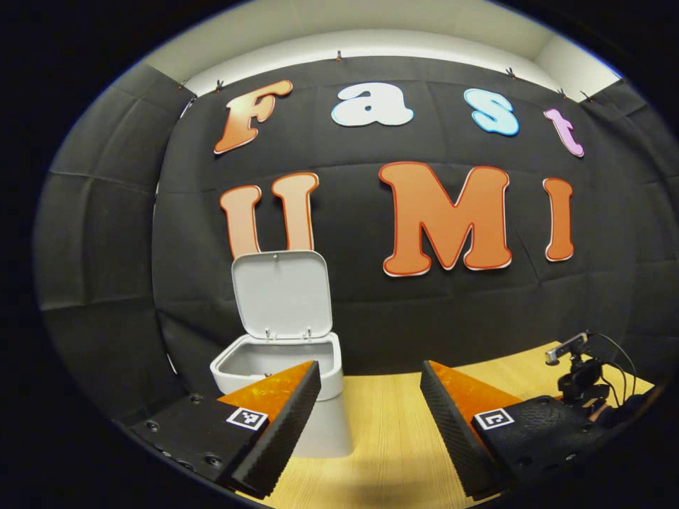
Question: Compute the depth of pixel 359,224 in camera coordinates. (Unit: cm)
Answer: Somewhere near 58.2 centimetres.

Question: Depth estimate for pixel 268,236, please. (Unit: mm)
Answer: I'd estimate 641 millimetres.

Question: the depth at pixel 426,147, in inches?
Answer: It's 21.0 inches away.

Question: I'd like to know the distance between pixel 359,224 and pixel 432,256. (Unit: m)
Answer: ~0.217 metres

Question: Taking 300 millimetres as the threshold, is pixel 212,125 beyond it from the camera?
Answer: Yes

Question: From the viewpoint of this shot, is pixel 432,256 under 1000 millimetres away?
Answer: Yes

